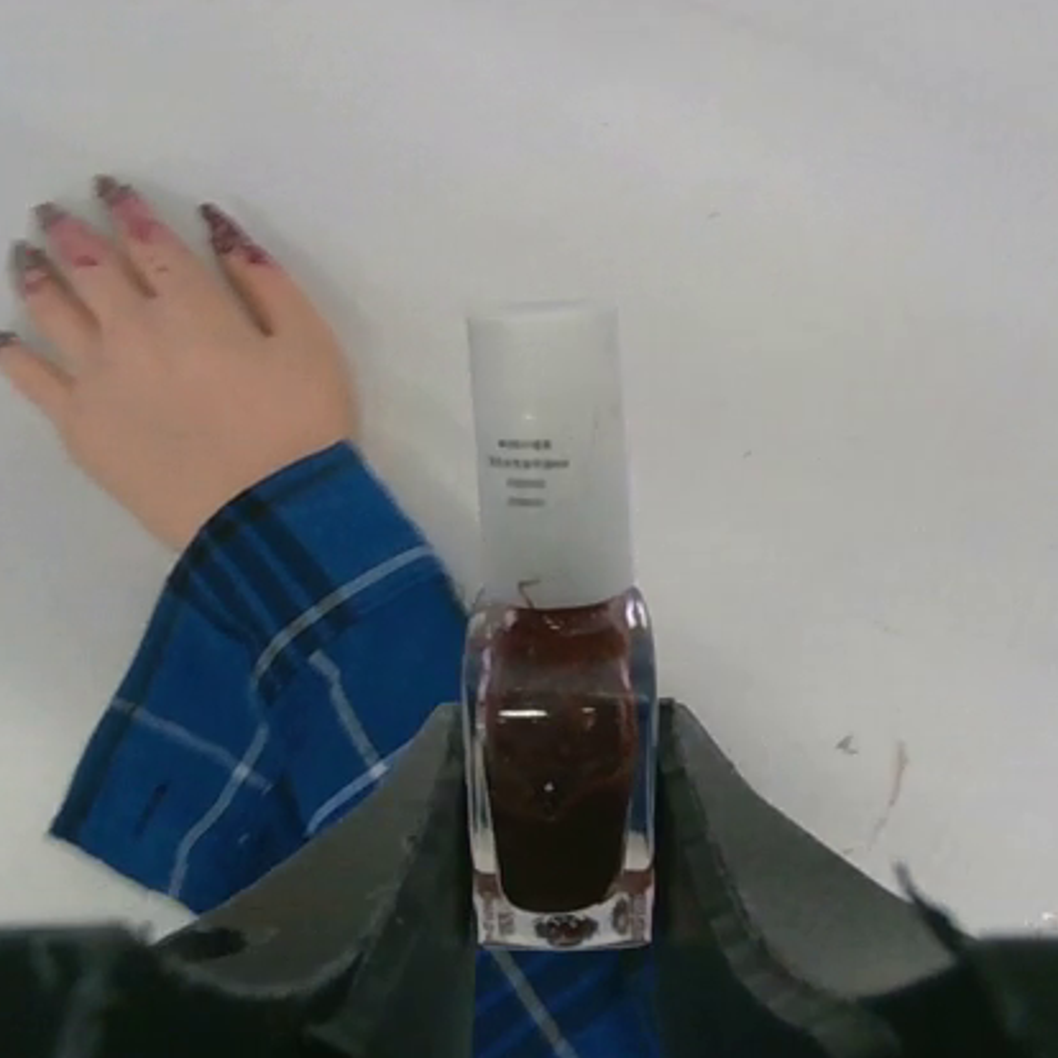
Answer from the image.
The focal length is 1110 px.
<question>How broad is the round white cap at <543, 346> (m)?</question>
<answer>0.015 m</answer>
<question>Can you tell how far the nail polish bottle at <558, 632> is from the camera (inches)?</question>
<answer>4.6 in</answer>
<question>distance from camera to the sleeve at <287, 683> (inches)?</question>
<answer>11.4 in</answer>
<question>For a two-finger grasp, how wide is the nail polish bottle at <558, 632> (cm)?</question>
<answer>2.0 cm</answer>
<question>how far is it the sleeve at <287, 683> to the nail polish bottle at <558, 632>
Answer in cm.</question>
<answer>18.8 cm</answer>
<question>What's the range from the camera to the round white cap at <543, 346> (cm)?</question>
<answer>10.9 cm</answer>
